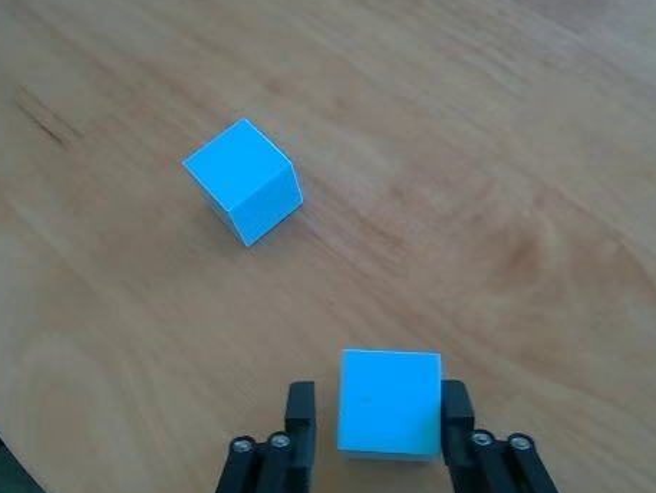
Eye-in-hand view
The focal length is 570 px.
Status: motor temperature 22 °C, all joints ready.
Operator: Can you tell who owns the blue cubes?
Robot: No, I can't tell who owns them from the photo.
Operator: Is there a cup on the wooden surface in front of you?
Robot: No, there isn't.
Operator: distance from camera to the spot at pixel column 605, row 283, in cm?
Robot: 20.5 cm
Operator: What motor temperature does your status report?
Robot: 22 °C
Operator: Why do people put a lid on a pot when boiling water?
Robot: A lid traps heat, so the water boils faster.
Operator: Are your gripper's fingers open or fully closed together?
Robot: My gripper's fingers are open, with a gap between them.
Operator: Find the distance between the cube located at column 386, row 401 and the camera. [cm]
Robot: 16.7 cm
